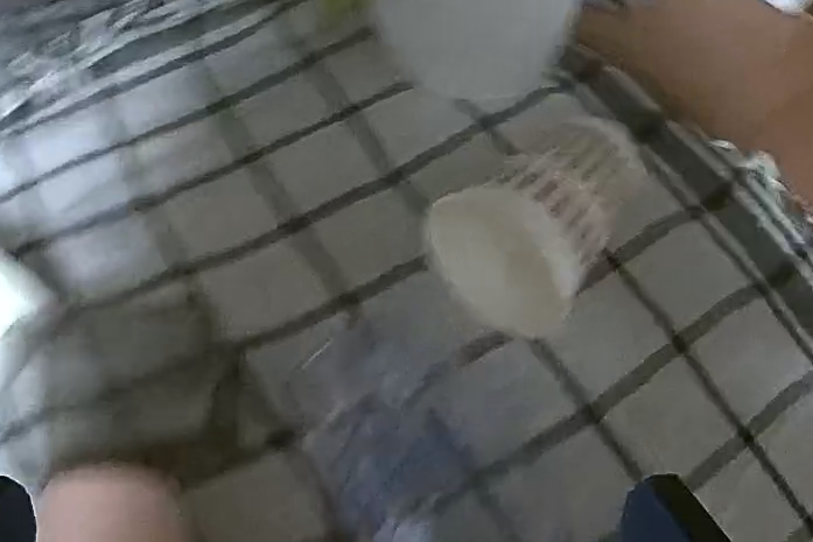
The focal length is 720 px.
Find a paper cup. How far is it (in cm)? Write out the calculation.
Location: (513, 246)
Endpoints: (509, 165), (580, 283)
Apparent size = √((580 − 509)² + (283 − 165)²) = 138 px
Physical size ≈ 5.7 cm
Depth = focal length × physical size / apparent size = 720 × 5.7 / 138 = 29.7 cm
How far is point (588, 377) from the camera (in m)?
0.305
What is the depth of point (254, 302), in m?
0.345
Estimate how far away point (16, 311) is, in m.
0.298
